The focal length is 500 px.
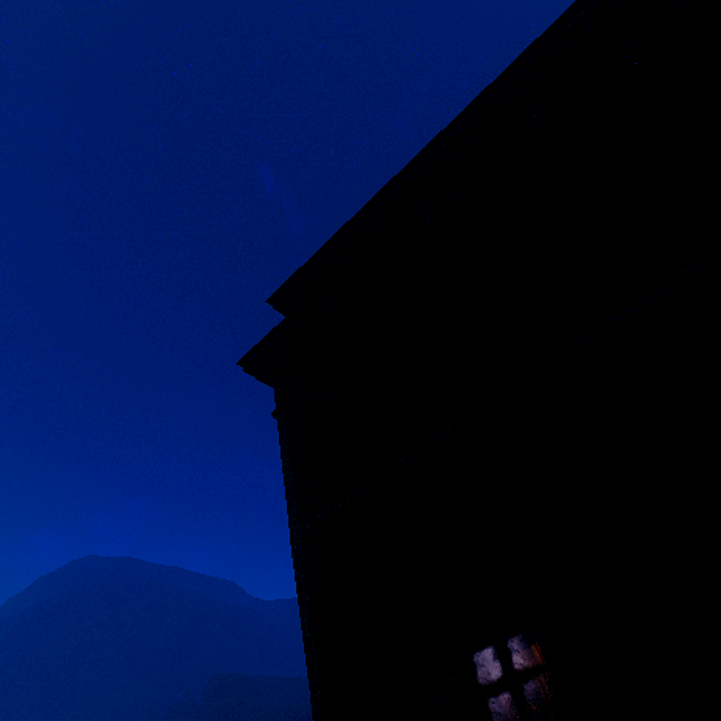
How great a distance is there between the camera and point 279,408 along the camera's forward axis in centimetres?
729

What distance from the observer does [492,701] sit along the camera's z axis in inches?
270

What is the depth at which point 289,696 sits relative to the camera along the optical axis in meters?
66.8

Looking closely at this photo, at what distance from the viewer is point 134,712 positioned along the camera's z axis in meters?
76.0

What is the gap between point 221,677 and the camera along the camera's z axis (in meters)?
64.2

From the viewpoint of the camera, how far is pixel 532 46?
641 centimetres

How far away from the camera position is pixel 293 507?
6163mm
